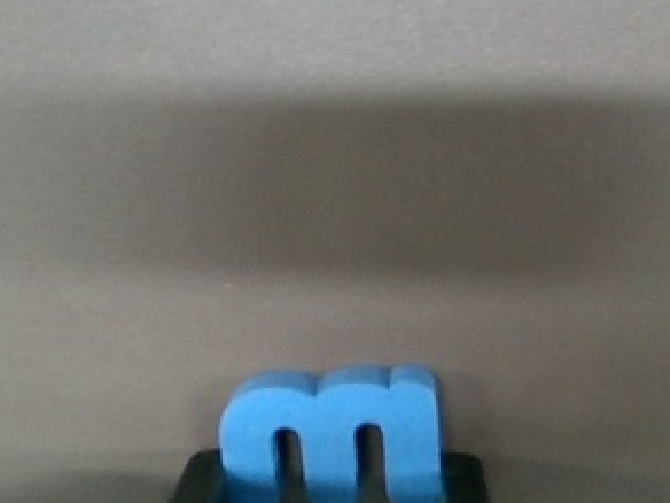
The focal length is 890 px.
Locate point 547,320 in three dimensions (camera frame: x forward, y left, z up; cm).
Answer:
(14.7, -3.5, -1.1)

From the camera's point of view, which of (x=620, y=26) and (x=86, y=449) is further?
(x=86, y=449)

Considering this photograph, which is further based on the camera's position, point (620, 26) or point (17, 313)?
point (17, 313)

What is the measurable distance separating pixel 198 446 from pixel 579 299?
0.228 ft

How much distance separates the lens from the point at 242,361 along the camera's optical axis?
153 millimetres

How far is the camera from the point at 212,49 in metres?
0.139

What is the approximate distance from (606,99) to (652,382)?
0.048 metres

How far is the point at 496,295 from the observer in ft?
0.482

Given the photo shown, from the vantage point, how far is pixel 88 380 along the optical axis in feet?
0.512

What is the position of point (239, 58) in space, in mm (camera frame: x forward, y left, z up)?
(140, 15, 31)

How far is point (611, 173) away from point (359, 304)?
0.152ft

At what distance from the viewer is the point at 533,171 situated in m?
0.141

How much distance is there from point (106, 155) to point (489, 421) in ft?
0.255

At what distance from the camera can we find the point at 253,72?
14.0 cm

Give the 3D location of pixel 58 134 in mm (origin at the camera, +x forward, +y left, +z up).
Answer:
(145, 44, 19)

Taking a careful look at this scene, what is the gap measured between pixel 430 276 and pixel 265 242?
0.091 feet

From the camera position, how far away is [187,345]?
15.3 centimetres

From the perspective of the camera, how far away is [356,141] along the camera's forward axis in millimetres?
142

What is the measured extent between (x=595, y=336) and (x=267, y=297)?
0.055 meters

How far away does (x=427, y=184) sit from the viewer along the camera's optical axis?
0.143 metres
